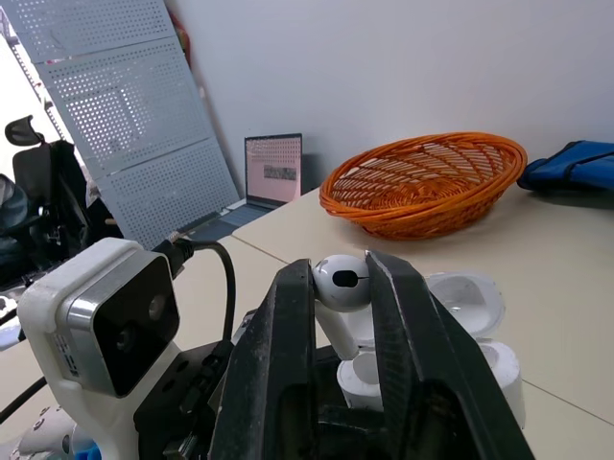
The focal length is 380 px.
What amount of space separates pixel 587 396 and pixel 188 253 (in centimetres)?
29.8

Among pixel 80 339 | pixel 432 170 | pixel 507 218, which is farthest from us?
pixel 432 170

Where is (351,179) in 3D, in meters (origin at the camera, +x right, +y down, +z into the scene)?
(0.073, -0.094, 0.669)

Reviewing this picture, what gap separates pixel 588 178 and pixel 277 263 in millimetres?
426

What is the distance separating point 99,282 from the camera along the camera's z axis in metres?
0.132

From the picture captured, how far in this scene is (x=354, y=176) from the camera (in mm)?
674

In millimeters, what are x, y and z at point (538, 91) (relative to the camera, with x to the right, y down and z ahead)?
(351, -218, 569)

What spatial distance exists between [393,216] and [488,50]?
0.356 m

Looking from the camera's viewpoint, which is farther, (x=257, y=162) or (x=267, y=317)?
(x=257, y=162)

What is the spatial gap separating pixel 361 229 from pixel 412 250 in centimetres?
11.4

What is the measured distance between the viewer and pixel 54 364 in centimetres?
13.0

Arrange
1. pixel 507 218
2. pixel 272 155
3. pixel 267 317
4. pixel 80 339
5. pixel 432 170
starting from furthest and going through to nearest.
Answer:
pixel 272 155, pixel 432 170, pixel 507 218, pixel 80 339, pixel 267 317

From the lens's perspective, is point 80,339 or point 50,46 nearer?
point 80,339

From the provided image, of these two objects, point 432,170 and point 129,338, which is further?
point 432,170

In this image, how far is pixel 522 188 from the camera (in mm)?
553

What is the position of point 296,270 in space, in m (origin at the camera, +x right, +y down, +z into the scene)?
(-0.003, 0.009, 0.089)

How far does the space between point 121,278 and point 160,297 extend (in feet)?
0.070

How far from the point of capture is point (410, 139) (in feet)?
2.224

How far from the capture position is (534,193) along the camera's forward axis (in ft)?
1.837

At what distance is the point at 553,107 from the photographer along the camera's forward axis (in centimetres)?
56.3

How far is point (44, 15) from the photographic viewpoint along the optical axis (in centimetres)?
116.4

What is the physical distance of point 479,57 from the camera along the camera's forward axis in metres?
0.615
